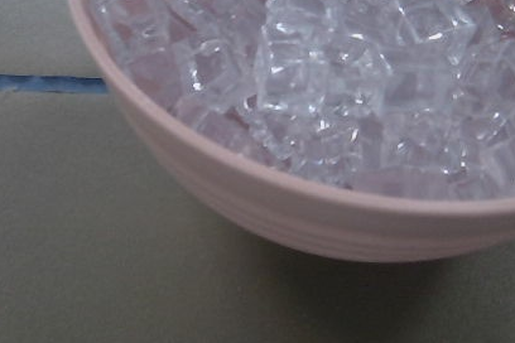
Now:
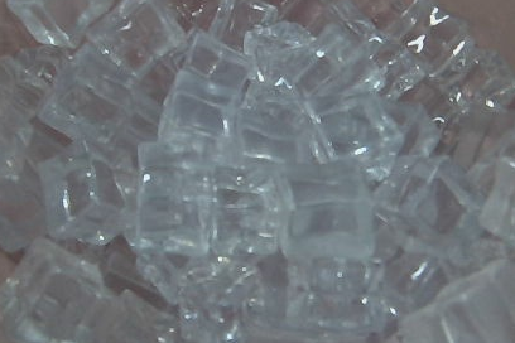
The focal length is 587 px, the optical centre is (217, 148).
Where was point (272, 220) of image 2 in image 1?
[366, 89]
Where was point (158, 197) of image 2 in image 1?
[277, 68]
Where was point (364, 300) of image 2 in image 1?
[445, 149]
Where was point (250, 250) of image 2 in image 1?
[346, 114]
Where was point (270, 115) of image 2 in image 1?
[360, 11]
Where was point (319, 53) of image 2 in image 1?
out of view
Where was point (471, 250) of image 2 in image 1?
out of view
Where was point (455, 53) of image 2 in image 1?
out of view
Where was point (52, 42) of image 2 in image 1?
out of view
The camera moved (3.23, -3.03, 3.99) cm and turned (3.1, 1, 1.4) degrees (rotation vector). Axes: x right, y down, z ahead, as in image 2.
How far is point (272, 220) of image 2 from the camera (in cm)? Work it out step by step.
Match in image 1: (366, 89)
Lens distortion: small
With the camera's turn undone = (366, 89) rotated by (-3.1, -1, -1.4) degrees = (353, 118)
Shift in y = 118 - 220 = -102 px
Pixels from centre = 118 - 148 = -30 px
Depth = (focal length * move down - pixels from centre * move ahead) / shift = (587 * (-3.03) - (-30) * 3.99) / (-102) = (-1778.61 - (-119.7)) / (-102) = -1658.91 / (-102) = 16.3 cm
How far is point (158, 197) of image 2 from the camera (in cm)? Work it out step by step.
Match in image 1: (277, 68)
Lens distortion: small
With the camera's turn undone = (277, 68) rotated by (-3.1, -1, -1.4) degrees = (265, 99)
Shift in x = 265 - 158 = 107 px
Pixels from centre = 265 - 217 = 48 px
Depth = (focal length * move right - pixels from centre * move ahead) / shift = (587 * 3.23 - 48 * 3.99) / 107 = (1896.01 - 191.52) / 107 = 1704.49 / 107 = 15.9 cm
